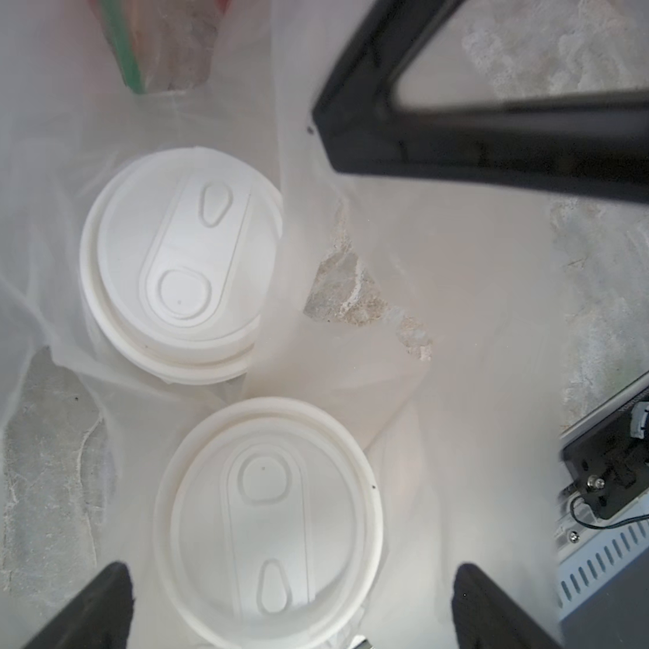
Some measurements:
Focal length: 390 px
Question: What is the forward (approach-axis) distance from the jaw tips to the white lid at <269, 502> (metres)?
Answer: 0.041 metres

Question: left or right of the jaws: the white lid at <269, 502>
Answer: Left

